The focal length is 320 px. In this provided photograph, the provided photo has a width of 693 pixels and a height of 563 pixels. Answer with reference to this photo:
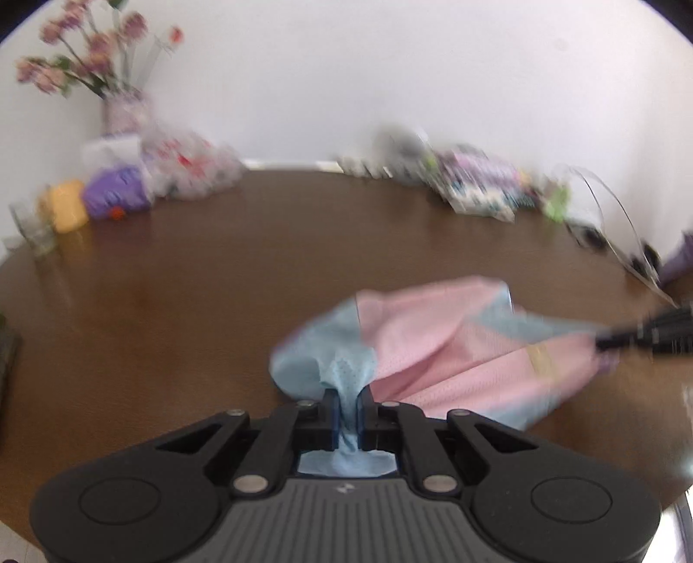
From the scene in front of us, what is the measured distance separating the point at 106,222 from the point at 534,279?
713 millimetres

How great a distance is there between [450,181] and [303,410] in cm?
55.8

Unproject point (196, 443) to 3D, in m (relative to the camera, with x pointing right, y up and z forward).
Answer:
(-0.041, -0.035, 0.075)

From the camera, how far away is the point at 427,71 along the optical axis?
561mm

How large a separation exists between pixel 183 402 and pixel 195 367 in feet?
0.12

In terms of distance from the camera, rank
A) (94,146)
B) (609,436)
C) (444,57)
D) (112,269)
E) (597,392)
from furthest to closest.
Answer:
(444,57) > (94,146) > (112,269) > (597,392) > (609,436)

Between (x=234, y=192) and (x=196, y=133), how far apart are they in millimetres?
279

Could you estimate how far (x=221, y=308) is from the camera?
0.998 ft

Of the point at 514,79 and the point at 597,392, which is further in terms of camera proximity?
the point at 514,79

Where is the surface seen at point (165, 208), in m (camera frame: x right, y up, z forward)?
(-0.323, 0.188, 0.488)

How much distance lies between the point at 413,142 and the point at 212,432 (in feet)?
2.29

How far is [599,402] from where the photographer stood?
243mm

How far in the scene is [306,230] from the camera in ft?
1.46

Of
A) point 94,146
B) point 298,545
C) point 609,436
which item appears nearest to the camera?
point 298,545

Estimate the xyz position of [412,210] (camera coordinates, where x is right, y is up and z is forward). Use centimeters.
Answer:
(11.8, 18.3, 54.3)

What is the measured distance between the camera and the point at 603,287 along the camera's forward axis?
42.6 centimetres

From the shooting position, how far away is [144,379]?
0.23 m

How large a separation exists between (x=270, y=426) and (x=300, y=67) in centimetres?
75.3

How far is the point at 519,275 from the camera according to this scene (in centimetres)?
40.8

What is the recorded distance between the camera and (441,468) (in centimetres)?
6.3

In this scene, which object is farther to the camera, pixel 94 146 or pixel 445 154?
pixel 445 154

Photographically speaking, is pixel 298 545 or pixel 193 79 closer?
pixel 298 545

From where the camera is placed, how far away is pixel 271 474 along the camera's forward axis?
0.06 meters
